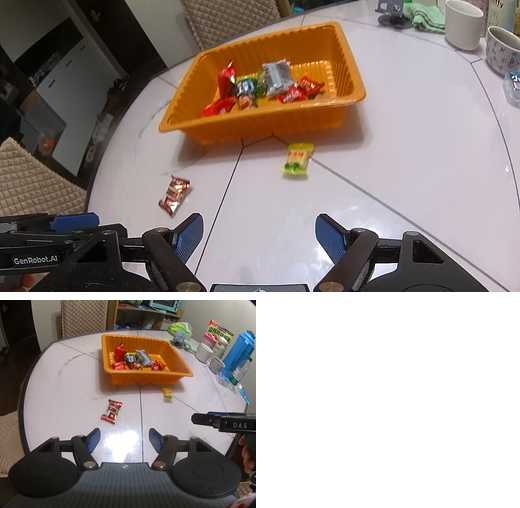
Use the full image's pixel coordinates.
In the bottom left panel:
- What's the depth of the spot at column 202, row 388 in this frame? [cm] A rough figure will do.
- 41 centimeters
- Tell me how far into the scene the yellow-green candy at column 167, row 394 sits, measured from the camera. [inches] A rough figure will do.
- 13 inches
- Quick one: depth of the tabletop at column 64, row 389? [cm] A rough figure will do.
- 30 centimeters
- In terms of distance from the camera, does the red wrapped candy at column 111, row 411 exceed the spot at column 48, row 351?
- No
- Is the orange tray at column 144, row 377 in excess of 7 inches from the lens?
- Yes
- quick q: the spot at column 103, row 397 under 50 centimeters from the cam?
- Yes
